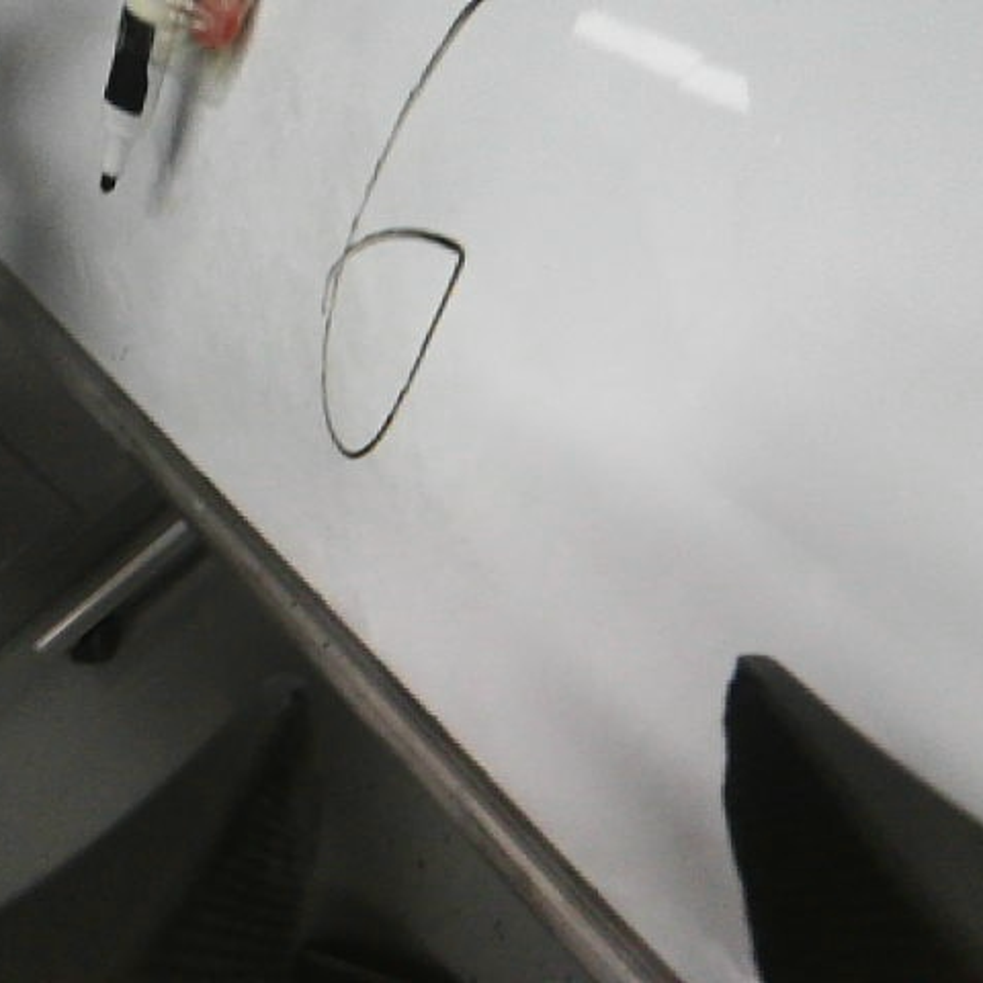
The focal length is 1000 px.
Question: How would you describe where the marker @ x=127, y=93 is, relative to the fingers, on all three gripper axes?
Answer: 12.4 centimetres left, 7.0 centimetres up, 25.5 centimetres forward.

